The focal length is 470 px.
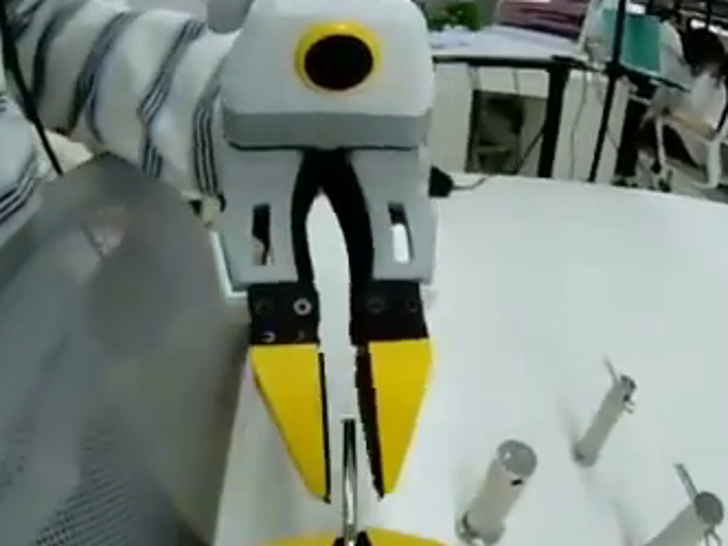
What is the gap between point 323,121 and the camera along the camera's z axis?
6.28 inches

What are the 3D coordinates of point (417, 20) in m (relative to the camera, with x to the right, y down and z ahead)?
(0.018, -0.082, 0.134)

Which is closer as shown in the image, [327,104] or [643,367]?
[327,104]

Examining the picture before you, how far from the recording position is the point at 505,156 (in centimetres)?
219.2

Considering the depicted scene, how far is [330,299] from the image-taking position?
0.37m

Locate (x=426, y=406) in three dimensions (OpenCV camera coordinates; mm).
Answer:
(40, 83, 280)

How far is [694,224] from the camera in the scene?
1.802ft

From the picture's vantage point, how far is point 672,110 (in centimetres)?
184.6

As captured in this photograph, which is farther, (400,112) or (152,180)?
(152,180)

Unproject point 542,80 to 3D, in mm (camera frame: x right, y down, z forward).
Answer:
(785, -863, 1820)

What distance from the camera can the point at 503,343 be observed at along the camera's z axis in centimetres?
33.1

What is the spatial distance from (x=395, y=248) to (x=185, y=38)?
8.20 inches

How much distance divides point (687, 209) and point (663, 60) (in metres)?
1.35

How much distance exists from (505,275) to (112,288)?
0.32 meters

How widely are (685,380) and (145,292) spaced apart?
0.40 m

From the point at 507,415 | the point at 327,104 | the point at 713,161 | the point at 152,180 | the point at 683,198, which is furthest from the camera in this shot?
the point at 713,161

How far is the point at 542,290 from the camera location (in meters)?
0.39

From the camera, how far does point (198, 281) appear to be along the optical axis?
31.4cm

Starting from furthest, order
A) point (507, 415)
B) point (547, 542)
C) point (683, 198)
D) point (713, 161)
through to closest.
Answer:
1. point (713, 161)
2. point (683, 198)
3. point (507, 415)
4. point (547, 542)

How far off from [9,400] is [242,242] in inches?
5.35

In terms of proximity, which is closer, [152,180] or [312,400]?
[312,400]

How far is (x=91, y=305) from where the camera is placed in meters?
0.23

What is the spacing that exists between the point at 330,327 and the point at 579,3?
0.65m
